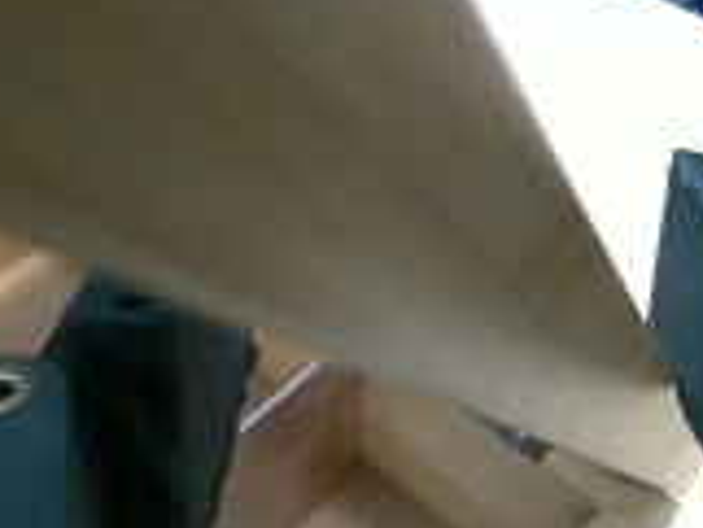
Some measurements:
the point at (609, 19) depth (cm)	44.8
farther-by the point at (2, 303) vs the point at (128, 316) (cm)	16.0
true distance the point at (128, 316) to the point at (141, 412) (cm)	0.8
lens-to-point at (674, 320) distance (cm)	9.9
